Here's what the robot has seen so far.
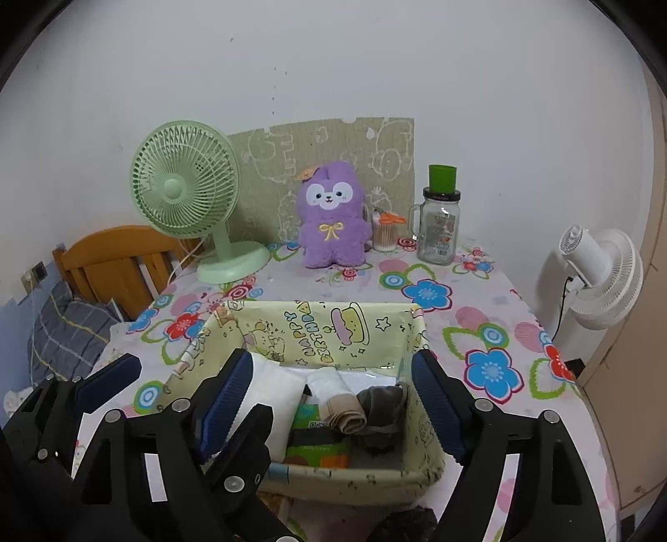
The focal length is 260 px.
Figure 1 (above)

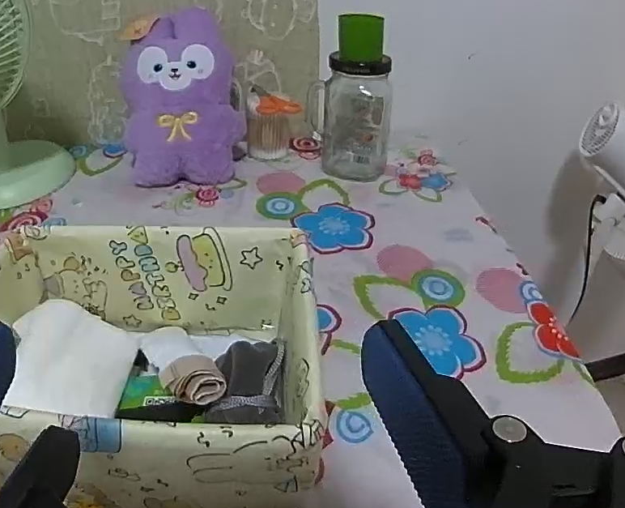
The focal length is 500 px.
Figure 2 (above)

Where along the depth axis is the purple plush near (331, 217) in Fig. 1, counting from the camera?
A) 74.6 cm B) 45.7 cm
B) 45.7 cm
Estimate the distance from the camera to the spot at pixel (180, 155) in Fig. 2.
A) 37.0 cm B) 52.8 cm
B) 52.8 cm
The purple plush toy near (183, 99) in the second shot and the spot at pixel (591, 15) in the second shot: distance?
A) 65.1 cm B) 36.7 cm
A) 65.1 cm
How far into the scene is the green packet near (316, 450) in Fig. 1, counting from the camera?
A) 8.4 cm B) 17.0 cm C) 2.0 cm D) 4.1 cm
B) 17.0 cm
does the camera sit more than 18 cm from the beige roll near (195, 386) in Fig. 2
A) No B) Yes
B) Yes
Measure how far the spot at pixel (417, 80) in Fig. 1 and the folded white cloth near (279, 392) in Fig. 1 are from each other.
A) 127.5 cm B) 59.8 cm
B) 59.8 cm
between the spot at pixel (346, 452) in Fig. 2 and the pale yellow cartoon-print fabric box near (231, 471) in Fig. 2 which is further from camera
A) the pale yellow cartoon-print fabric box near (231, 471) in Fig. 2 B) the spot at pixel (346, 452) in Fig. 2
B) the spot at pixel (346, 452) in Fig. 2
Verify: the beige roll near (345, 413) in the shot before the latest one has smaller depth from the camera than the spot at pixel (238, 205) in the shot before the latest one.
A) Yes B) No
A) Yes
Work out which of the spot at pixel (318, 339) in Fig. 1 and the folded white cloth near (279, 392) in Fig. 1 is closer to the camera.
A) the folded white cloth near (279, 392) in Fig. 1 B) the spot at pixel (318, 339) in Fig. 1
A) the folded white cloth near (279, 392) in Fig. 1
